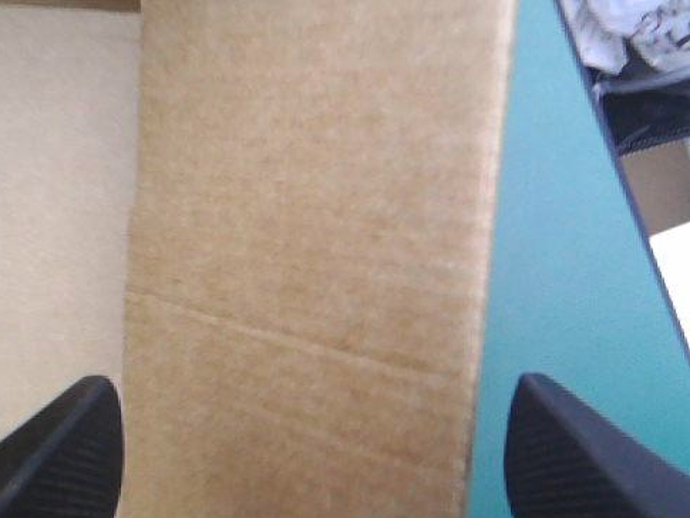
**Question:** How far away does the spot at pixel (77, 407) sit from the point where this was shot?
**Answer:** ~0.103 metres

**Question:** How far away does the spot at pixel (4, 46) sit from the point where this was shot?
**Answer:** ~0.223 metres

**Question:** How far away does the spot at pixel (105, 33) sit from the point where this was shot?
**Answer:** ~0.224 metres

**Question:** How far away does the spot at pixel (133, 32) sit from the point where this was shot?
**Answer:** ~0.224 metres

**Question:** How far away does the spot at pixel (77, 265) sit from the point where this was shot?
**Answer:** ~0.226 metres

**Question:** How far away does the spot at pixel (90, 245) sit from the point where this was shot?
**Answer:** ~0.226 metres

